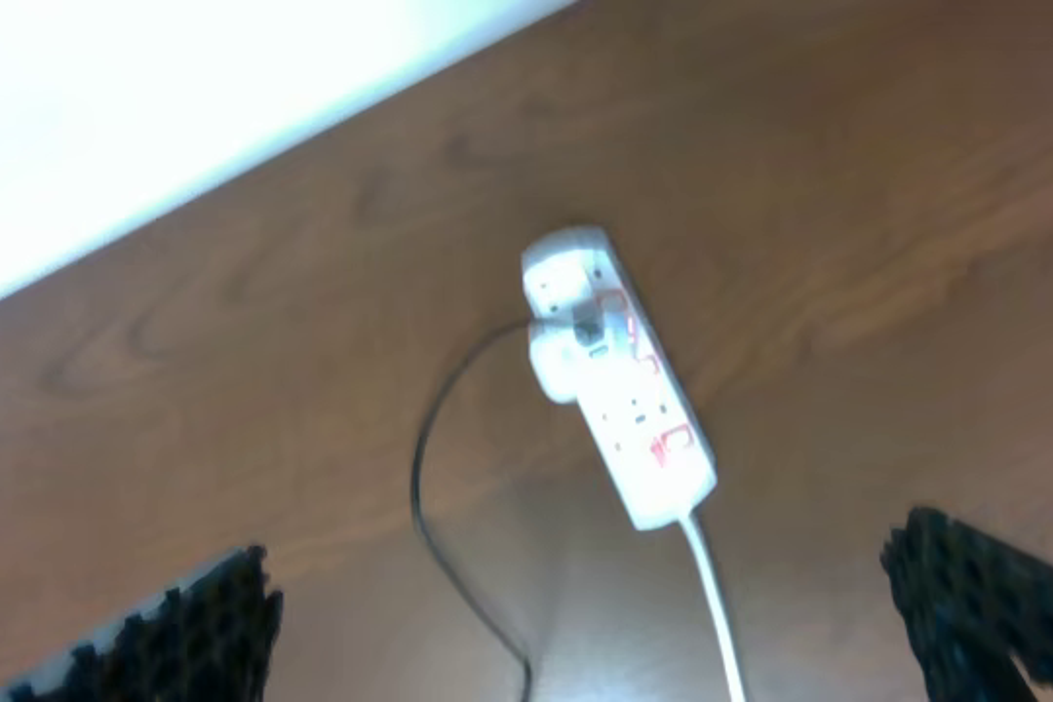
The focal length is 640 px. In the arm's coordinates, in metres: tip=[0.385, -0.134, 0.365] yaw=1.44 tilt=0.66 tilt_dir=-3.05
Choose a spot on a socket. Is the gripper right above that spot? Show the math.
Socket: at (597, 359)
Spot straight below the gripper: (647, 506)
Gap right in the picture ~ -0.030 m
Gap up in the picture ~ 0.096 m
Picture right, in the arm's axes = (cos(yaw), sin(yaw)) = (cos(1.44), sin(1.44)) = (0.130, 0.991)
Picture up, in the arm's axes = (-sin(yaw), cos(yaw)) = (-0.991, 0.130)
Move = gap right * picture right + gap up * picture up = -0.030 * (0.130, 0.991) + 0.096 * (-0.991, 0.130) = (-0.099, -0.017) m
New position = tip + move = (0.385, -0.134) + (-0.099, -0.017) = (0.286, -0.151) m
Distance to move = sqrt((-0.099)**2 + (-0.017)**2) = 0.100 m
Lined up (within 0.02 m)? 0.100 >= 0.02, so no
